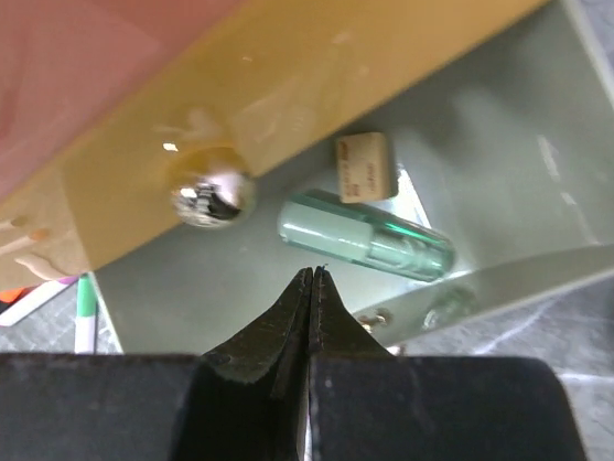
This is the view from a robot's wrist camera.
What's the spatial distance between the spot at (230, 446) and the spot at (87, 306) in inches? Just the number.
13.0

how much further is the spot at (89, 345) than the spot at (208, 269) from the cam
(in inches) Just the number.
4.4

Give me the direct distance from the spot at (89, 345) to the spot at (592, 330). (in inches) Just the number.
13.4

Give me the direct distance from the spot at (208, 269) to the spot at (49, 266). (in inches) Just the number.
3.2

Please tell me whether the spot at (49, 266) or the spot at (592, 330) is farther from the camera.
spot at (592, 330)

